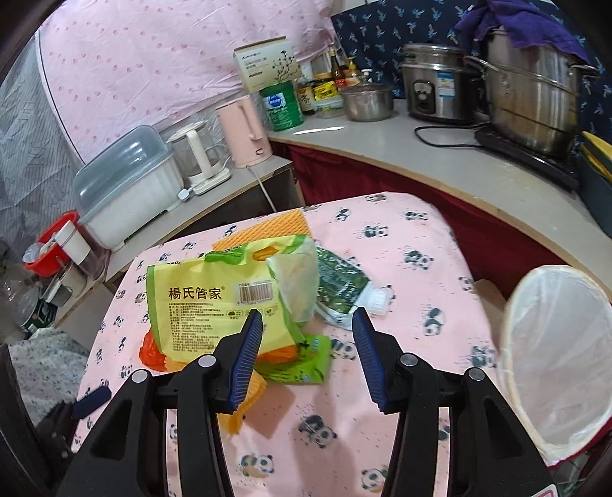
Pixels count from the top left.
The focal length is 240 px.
Distance from the yellow-green plastic bag near <226, 302> to the white box near <268, 63> (cm)? Answer in JSON.

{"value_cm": 83.2}

Say the depth of the white box near <268, 63>. Give it in cm. Answer in JSON.

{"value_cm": 61.6}

Guess how far the spot at pixel <498, 206> is from the lens. Give it in cm. Answer in JSON.

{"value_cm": 27.0}

